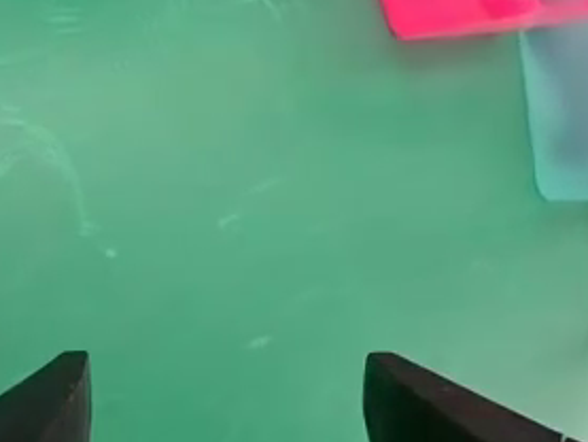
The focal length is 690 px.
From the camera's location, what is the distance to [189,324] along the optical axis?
224 millimetres

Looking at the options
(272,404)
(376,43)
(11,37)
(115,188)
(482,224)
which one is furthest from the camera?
(482,224)

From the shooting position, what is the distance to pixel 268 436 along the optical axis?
25.0 cm

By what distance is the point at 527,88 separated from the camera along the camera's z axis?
1.688 ft

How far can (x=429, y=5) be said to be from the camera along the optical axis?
0.344m

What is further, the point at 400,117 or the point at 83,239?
the point at 400,117

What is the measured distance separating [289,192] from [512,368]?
0.797 feet

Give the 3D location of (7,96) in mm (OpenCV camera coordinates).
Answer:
(-77, -34, 177)

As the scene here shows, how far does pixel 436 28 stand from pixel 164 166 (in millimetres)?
185

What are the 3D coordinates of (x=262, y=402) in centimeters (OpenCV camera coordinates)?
(-1.2, 6.6, 24.9)

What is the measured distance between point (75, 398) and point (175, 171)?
146 mm

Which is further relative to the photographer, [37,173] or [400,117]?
[400,117]

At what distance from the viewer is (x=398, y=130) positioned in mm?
358

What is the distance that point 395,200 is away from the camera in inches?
13.73

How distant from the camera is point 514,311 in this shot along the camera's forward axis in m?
0.460

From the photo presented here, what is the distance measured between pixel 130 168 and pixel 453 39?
0.268 metres

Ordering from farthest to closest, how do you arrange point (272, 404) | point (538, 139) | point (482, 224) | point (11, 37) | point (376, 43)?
point (538, 139), point (482, 224), point (376, 43), point (272, 404), point (11, 37)

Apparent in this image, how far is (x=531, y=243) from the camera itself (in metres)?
0.496

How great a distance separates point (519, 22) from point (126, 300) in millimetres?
241

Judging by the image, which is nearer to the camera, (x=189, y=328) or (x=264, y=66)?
(x=189, y=328)

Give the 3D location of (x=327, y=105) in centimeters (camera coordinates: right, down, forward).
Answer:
(1.3, -4.9, 30.7)

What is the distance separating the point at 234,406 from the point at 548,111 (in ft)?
1.164

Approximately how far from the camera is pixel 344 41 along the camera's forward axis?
325mm
